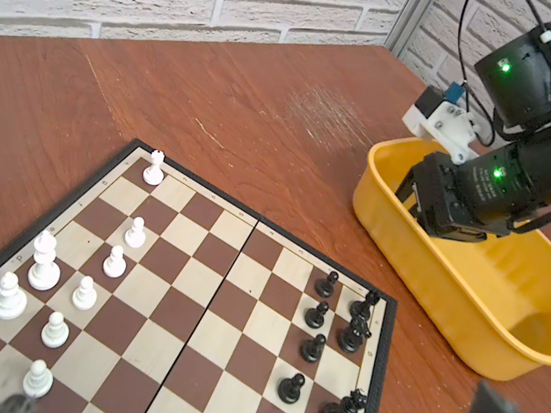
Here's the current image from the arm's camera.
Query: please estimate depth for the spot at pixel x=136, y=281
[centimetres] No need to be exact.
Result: 34 centimetres, roughly.
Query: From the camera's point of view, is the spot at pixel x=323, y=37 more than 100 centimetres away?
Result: No.
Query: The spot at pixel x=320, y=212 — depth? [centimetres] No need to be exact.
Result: About 49 centimetres from the camera.
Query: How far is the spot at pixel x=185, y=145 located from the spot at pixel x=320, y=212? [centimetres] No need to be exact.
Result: It's about 16 centimetres.
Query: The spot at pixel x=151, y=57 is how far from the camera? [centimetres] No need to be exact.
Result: It's 56 centimetres away.
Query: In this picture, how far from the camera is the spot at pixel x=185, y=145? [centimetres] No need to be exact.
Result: Maybe 48 centimetres.
